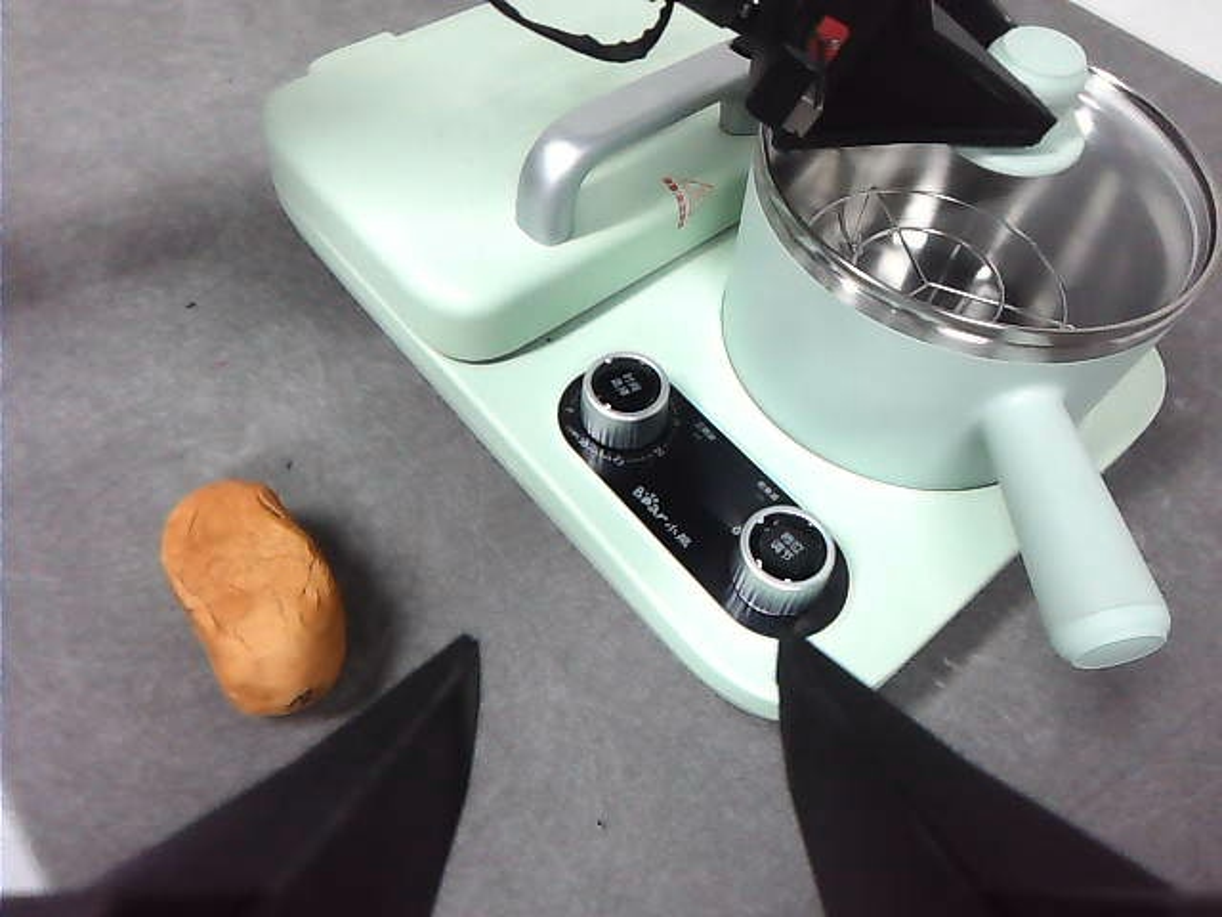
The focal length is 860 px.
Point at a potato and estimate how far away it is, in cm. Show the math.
Position in the image: (254, 595)
Edge pixels: (206, 486), (312, 702)
Apparent size = √((312 - 206)² + (702 - 486)²) = 241 px
True size ≈ 9.0 cm
Depth = focal length · true size / apparent size = 860 · 9.0 / 241 = 32.1 cm
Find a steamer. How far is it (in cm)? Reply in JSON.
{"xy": [860, 383], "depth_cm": 29.5}
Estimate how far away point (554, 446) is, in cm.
33.2
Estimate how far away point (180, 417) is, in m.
0.393
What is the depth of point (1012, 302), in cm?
35.4
